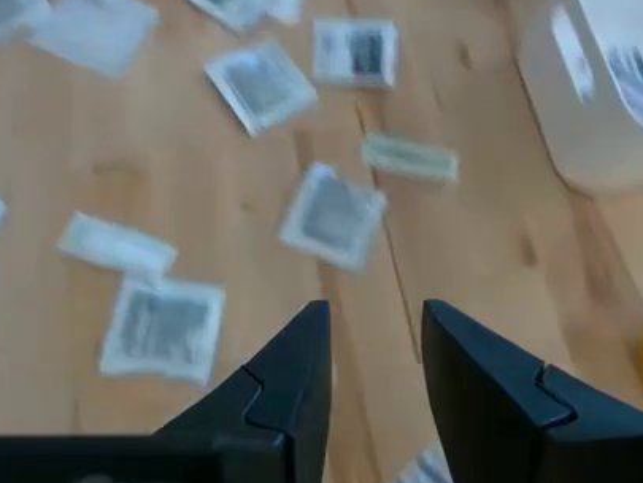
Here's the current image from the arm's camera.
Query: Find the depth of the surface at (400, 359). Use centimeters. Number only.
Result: 27.9
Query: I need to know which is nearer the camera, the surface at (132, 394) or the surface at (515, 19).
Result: surface at (132, 394)
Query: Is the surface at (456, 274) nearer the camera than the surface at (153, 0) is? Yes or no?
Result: Yes
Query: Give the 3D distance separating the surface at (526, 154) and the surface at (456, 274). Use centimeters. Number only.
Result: 9.7
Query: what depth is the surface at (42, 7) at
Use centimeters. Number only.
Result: 33.9
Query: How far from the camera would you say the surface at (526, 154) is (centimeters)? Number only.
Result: 32.9
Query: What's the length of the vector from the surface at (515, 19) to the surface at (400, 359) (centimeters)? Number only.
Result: 26.0
